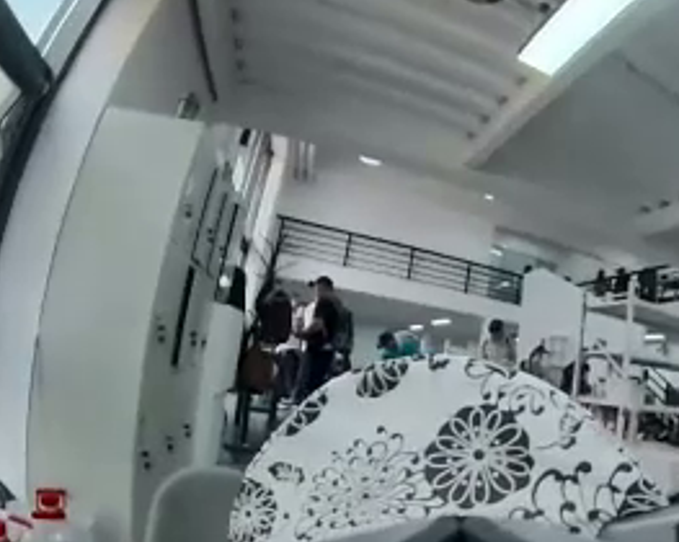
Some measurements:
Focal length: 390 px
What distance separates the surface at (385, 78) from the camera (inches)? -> Somewhere near 97.3 in.
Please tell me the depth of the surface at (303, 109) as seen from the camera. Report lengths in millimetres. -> The camera is 2813 mm from the surface at (303, 109).
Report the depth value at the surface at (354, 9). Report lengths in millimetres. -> Approximately 1971 mm.
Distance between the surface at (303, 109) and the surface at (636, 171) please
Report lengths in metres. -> It's about 2.575 m.
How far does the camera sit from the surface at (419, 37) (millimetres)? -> Looks like 2049 mm.
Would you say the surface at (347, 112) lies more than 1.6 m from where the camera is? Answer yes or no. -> Yes
